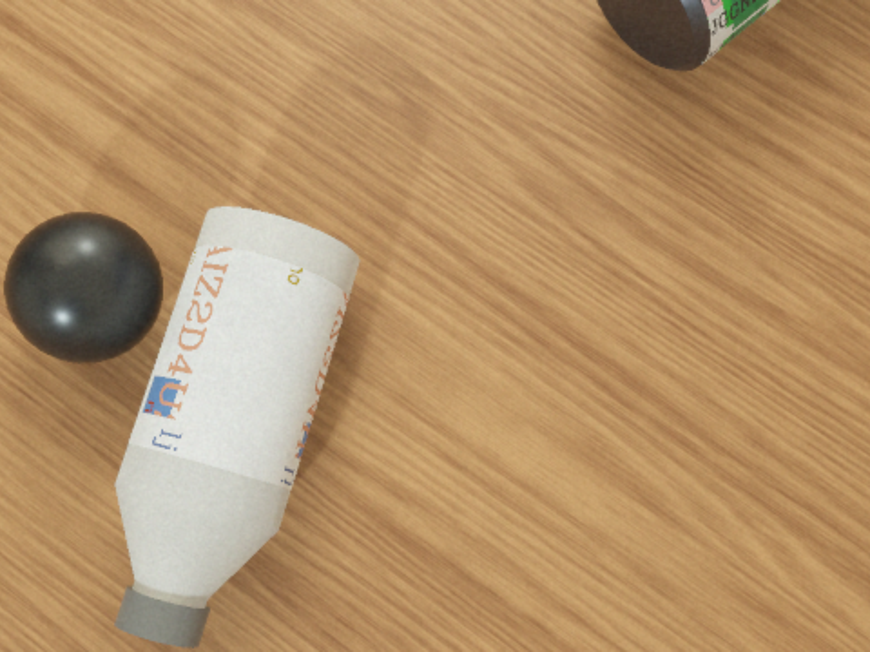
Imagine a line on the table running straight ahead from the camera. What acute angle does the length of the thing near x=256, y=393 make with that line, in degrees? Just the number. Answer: 14
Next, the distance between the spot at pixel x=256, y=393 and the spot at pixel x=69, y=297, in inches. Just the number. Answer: 3
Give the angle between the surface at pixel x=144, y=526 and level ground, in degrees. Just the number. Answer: 40
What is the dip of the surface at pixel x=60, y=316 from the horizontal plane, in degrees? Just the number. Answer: 35
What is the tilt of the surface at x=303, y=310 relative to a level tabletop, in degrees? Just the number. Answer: 41
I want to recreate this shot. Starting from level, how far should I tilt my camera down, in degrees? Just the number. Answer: 78
